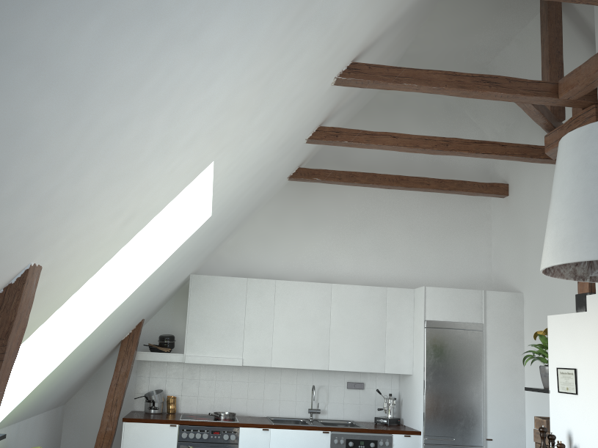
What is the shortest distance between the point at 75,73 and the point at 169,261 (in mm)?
3489

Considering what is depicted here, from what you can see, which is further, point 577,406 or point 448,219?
point 448,219

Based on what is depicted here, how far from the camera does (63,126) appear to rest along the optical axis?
66.2 inches

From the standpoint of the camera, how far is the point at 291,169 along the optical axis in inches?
267

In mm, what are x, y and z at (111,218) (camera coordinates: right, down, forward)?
(-792, -22, 2727)

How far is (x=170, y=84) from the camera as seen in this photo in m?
2.08

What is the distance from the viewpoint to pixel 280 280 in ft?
22.5

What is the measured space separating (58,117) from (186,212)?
318 cm

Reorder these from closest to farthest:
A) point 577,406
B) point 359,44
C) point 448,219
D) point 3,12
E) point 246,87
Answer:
1. point 3,12
2. point 246,87
3. point 359,44
4. point 577,406
5. point 448,219

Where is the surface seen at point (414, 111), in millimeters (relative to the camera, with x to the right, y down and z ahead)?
(1401, -1368, 7957)

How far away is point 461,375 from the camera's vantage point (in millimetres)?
6617

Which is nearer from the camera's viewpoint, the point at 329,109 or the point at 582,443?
the point at 582,443

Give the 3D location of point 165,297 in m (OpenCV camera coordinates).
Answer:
(-1.36, 0.75, 6.57)

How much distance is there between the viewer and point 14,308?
7.46ft

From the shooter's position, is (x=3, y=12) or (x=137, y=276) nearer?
(x=3, y=12)

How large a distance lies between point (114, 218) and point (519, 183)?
549 cm

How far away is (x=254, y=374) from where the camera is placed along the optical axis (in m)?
7.09

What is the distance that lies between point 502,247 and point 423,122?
1.76m

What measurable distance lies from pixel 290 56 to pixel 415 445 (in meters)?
4.67

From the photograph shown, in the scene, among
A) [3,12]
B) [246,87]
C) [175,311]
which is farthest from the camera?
[175,311]

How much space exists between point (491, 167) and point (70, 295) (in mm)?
5983

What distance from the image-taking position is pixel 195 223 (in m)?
4.83

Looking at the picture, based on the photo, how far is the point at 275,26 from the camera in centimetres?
251
